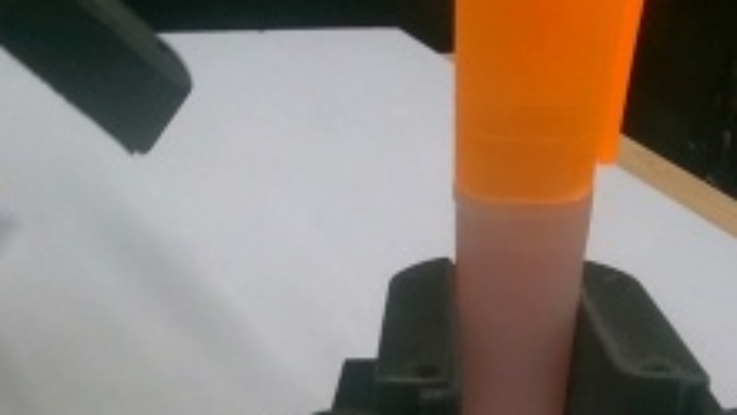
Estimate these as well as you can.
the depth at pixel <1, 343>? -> roughly 0.237 m
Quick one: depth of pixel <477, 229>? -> roughly 0.081 m
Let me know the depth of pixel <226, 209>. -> roughly 0.330 m
